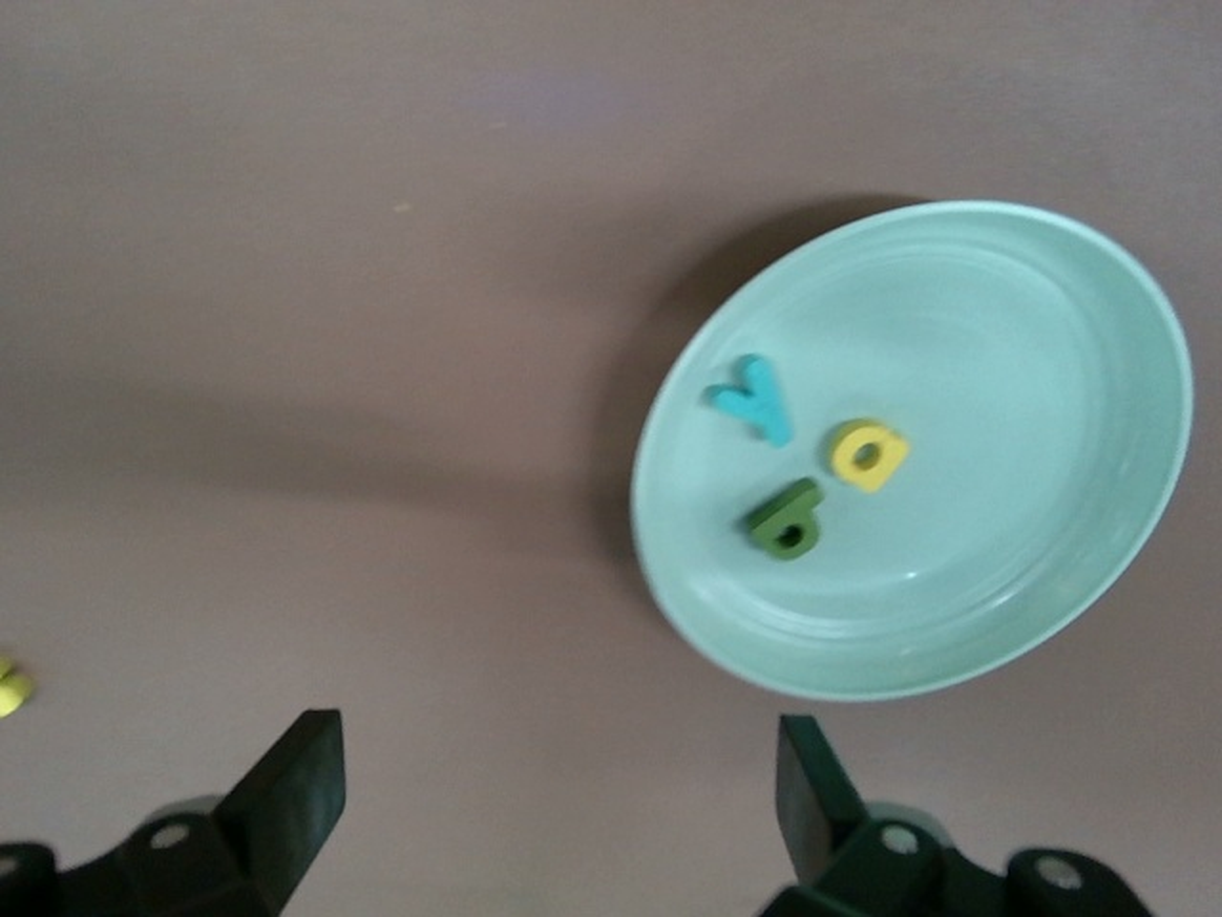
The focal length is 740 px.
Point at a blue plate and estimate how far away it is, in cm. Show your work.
Location: (999, 333)
Edges: (649, 582), (1175, 318)
Apparent size = √((1175 − 649)² + (582 − 318)²) = 589 px
Real size ≈ 19.4 cm
Depth = focal length × real size ÷ apparent size = 740 × 19.4 ÷ 589 = 24.4 cm
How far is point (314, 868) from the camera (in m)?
0.376
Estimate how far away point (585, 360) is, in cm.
25.9
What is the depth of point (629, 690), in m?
0.331
